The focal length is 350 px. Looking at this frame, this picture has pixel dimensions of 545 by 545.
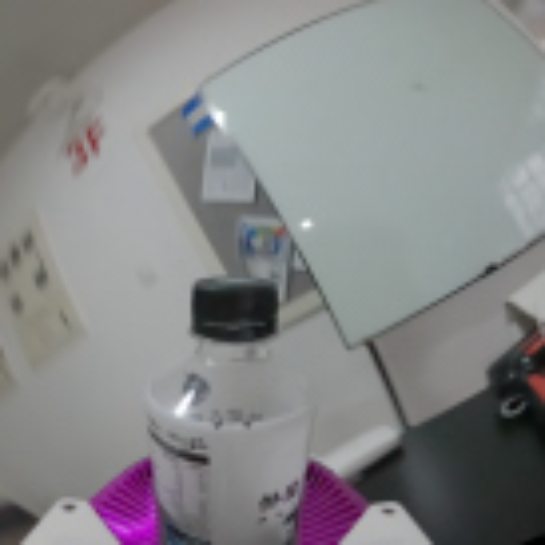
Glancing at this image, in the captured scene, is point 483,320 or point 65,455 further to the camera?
point 65,455

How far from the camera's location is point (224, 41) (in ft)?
4.277

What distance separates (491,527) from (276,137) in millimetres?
946

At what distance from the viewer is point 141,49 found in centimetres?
139.5

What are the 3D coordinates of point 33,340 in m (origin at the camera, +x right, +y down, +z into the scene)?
(-1.326, 0.341, 1.586)

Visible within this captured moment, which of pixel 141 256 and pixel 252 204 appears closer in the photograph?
pixel 252 204

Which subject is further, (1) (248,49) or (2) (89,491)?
(2) (89,491)

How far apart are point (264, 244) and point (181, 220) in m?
0.353

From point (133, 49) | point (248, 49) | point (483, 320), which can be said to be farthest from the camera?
point (133, 49)

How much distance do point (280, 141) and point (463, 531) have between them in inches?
36.30

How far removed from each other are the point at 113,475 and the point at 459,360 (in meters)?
1.793

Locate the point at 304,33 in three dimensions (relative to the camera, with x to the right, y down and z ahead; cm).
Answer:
(12.7, -77.4, 91.3)

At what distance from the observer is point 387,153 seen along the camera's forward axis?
0.827m

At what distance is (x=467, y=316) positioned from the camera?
1129 millimetres

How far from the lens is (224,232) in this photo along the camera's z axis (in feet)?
4.323

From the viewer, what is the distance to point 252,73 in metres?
0.948

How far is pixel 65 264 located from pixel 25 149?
2.673ft

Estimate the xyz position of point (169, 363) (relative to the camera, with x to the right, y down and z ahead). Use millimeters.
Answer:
(-442, 388, 1414)

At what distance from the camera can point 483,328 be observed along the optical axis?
111.6 centimetres

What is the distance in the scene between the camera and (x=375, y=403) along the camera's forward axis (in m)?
1.241

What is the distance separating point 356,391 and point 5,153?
7.724ft

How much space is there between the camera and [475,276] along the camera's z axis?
2.451 ft

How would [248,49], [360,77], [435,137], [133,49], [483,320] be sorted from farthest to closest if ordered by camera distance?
[133,49] > [248,49] > [483,320] > [360,77] > [435,137]
